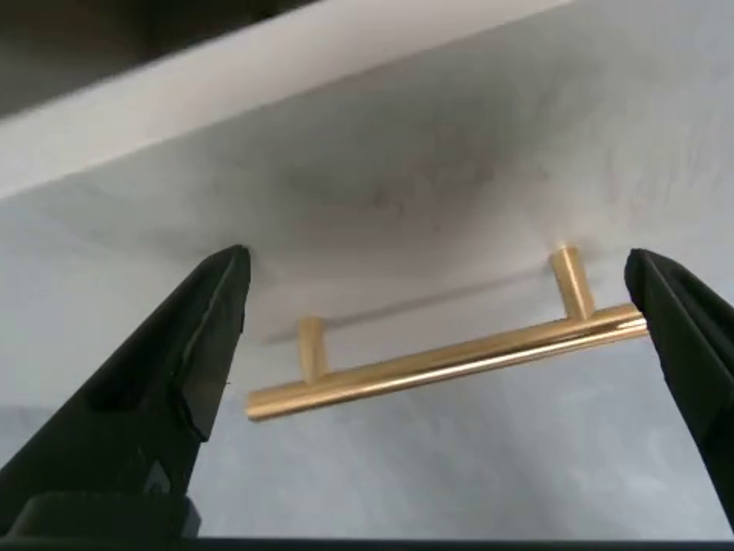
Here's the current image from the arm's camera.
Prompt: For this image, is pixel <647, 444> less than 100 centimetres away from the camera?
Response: yes

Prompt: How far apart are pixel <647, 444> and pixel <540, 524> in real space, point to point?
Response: 15.1 centimetres

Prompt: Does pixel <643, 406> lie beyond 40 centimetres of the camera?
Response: yes

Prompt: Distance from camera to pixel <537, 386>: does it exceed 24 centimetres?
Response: yes

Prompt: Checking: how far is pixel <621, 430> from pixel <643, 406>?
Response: 3.7 centimetres

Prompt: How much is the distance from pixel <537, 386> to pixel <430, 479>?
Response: 17.2 centimetres

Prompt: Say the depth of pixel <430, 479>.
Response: 59.9 centimetres

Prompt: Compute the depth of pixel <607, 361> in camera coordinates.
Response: 56.2 centimetres

